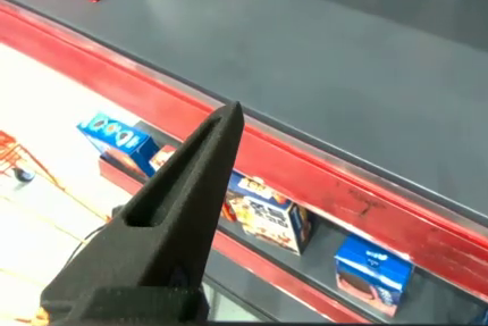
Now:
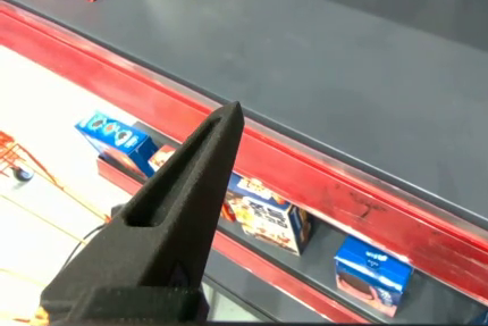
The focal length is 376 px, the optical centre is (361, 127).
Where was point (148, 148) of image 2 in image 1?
[149, 148]
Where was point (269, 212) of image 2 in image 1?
[270, 212]
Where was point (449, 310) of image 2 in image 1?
[449, 309]
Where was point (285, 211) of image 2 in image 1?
[285, 211]
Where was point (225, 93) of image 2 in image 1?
[228, 93]
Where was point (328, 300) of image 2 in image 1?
[329, 300]
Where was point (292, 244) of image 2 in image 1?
[292, 244]
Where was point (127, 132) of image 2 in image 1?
[128, 132]
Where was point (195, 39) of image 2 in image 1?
[197, 39]
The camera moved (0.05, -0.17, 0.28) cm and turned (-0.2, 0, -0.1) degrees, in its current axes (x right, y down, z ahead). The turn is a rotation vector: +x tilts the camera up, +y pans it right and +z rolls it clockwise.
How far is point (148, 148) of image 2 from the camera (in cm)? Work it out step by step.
Match in image 1: (149, 148)
Lens distortion: small
With the camera's turn undone = (149, 148) rotated by (0.2, 0, 0.1) degrees = (149, 146)
Disparity in y = 146 - 148 = -2 px, too small to triangulate
Estimated depth: about 63.2 cm
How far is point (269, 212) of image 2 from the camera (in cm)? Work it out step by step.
Match in image 1: (270, 212)
Lens distortion: small
With the camera's turn undone = (270, 212) rotated by (0.2, 0, 0.1) degrees = (270, 210)
Disparity in y = 210 - 212 = -2 px, too small to triangulate
Estimated depth: about 50.6 cm
